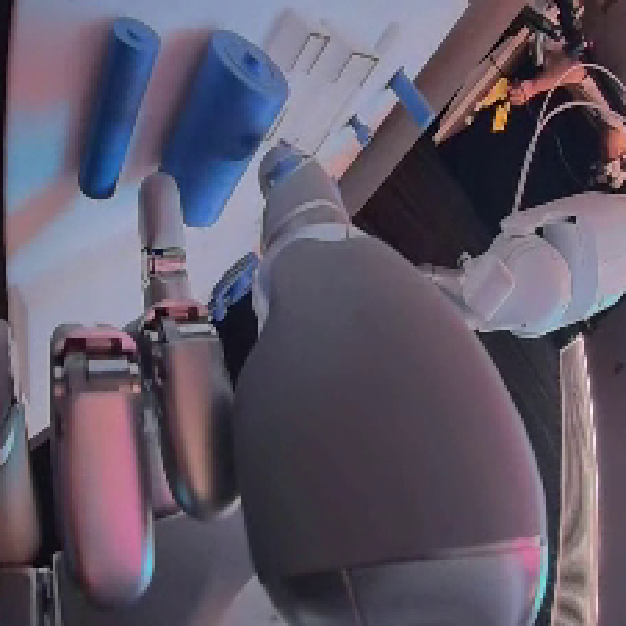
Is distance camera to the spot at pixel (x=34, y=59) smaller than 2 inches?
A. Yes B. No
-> B
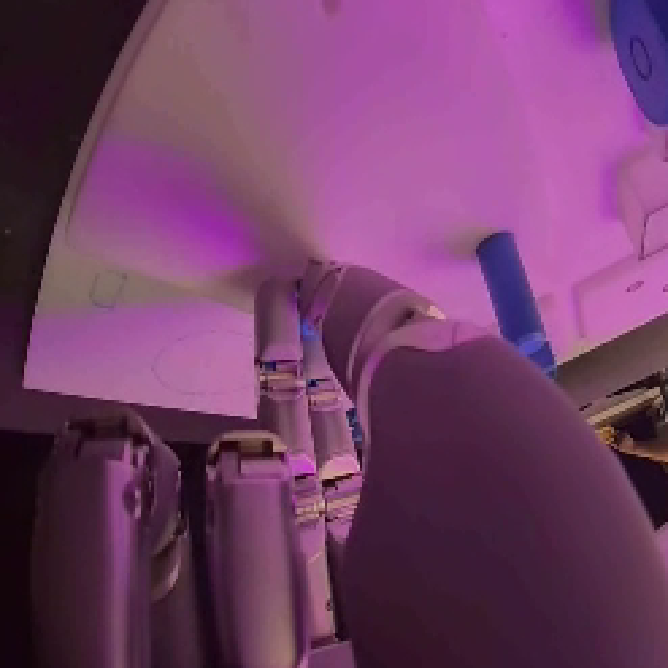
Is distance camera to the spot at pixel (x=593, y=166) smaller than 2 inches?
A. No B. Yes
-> A
